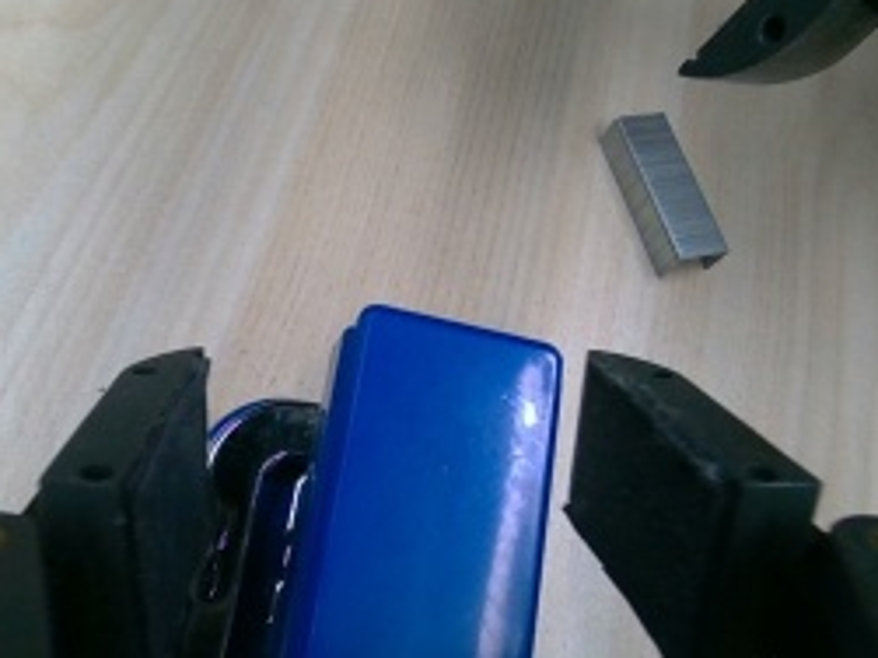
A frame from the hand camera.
### How wide does the hand have to open to take the staple strip?
1.5 centimeters.

